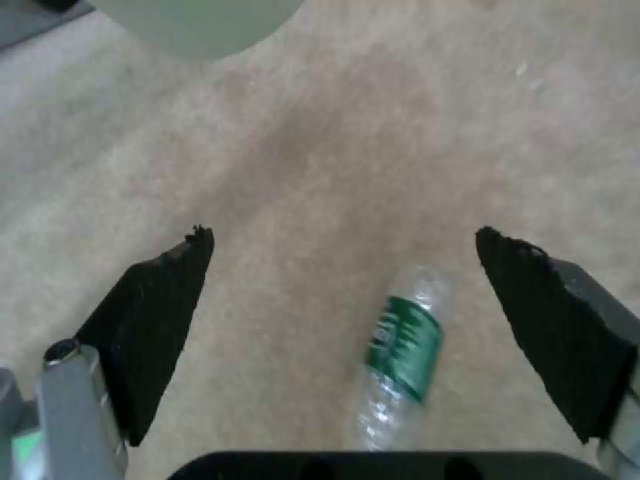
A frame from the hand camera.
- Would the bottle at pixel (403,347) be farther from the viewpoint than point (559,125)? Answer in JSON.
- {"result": false}
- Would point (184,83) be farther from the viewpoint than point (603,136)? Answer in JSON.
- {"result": true}
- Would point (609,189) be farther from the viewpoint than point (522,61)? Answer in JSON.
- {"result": false}
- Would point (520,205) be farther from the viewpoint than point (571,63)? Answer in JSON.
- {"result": false}
